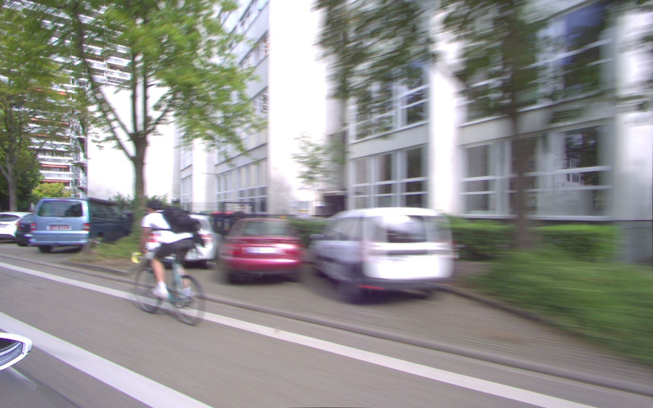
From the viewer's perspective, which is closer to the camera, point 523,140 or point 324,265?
point 523,140

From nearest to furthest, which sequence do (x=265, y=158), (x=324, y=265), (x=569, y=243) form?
(x=324, y=265) < (x=569, y=243) < (x=265, y=158)

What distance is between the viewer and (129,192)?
29.7m

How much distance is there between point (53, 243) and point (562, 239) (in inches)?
628

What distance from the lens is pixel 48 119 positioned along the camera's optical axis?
1895cm

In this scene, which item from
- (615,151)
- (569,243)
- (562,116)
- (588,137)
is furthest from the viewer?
(588,137)

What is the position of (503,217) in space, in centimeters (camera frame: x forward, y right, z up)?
(1273, 672, -26)

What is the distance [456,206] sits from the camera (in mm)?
14188

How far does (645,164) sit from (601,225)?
2688 mm

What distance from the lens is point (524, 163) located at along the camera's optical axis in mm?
6324

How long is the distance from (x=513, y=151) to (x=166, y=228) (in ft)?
20.5

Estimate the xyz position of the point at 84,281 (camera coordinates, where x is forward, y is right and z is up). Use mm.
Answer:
(7319, -5323, -1503)

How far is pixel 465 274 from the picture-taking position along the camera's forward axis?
8587 millimetres

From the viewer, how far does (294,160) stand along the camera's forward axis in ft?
60.1

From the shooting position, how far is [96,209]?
12.6 m

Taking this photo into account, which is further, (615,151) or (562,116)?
(615,151)

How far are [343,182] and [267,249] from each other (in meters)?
13.6

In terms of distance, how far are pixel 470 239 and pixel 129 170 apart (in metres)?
29.6

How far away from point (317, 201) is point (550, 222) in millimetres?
11259

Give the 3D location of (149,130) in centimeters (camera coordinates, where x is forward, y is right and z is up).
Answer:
(1268, -672, 291)

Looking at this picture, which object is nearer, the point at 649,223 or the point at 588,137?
the point at 649,223

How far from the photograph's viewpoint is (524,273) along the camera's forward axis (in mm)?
5823

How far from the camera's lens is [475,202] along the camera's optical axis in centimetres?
1487
